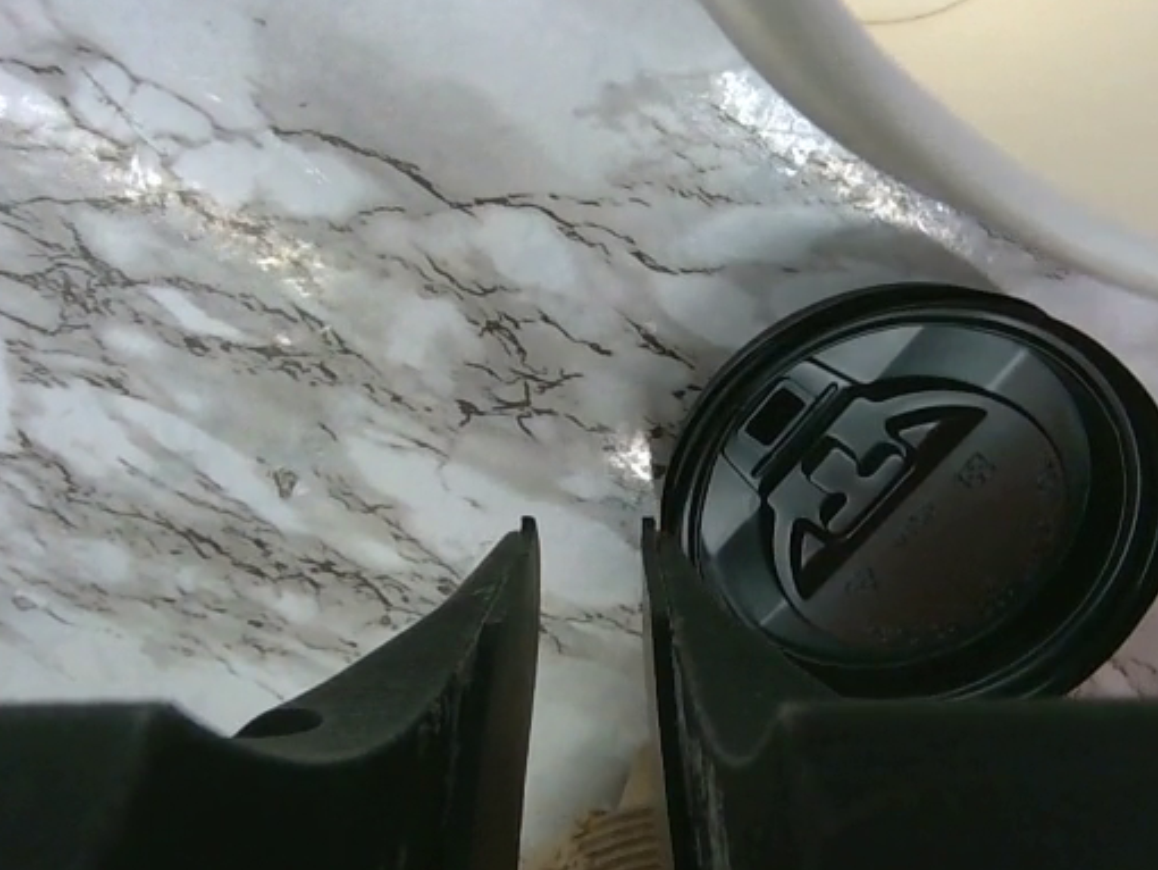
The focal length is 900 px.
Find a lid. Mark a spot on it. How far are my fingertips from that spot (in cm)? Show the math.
Where the fingertips would meet: pixel (589, 552), depth ≈ 14.9 cm
Lid: pixel (925, 484), depth ≈ 16.9 cm
Forward = object depth - fingertip depth = 16.9 - 14.9 = 2.0 cm
Right of the fingertips ≈ 6.3 cm
Down from the fingertips ≈ -1.0 cm
Total distance = √(forward² + right² + down²) = √(2.0² + 6.3² + (-1.0)²) = 6.7 cm
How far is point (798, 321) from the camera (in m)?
0.160
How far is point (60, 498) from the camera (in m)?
0.188
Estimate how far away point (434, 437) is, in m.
0.185
